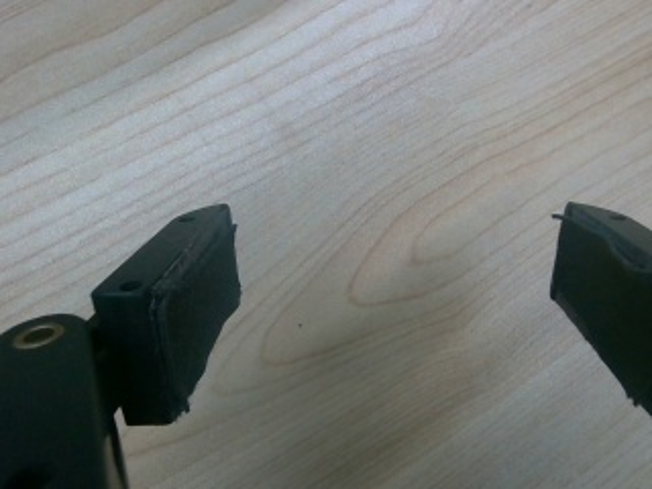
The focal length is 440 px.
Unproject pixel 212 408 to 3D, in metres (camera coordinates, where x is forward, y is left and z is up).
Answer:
(0.125, 0.031, -0.045)

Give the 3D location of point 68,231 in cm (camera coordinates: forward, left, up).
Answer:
(13.5, 7.4, 0.4)

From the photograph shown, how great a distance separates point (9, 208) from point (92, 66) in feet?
0.16

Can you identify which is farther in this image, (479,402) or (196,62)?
(196,62)

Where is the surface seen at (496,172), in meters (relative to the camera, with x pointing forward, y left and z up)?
(0.131, -0.052, 0.022)

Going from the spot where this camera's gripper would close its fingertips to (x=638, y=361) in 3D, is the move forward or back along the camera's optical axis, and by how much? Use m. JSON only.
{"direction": "back", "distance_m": 0.035}

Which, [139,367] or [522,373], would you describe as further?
[522,373]

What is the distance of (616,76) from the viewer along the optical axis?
0.13 meters

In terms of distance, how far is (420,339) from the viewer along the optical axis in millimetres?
124

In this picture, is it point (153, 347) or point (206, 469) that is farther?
point (206, 469)

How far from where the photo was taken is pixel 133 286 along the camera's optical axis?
0.244 ft

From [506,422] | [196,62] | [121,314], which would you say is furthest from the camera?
[196,62]

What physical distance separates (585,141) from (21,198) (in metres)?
0.17

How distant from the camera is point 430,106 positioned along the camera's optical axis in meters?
0.14

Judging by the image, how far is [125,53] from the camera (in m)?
0.14

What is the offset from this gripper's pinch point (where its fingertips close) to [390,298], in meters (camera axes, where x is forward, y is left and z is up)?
(0.020, -0.004, -0.020)

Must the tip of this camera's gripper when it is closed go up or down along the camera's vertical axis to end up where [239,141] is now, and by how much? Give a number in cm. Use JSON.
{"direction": "up", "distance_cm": 2.6}

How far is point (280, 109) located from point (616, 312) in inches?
4.16

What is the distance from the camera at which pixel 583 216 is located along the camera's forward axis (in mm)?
88

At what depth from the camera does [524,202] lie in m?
0.13

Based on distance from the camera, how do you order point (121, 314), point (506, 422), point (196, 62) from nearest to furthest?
point (121, 314) → point (506, 422) → point (196, 62)

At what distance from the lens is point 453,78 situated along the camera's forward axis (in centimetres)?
13.6

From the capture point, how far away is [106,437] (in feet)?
0.18

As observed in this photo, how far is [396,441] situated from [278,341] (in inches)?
1.69

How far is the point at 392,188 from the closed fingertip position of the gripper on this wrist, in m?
0.03

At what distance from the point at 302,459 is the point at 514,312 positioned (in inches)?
2.85
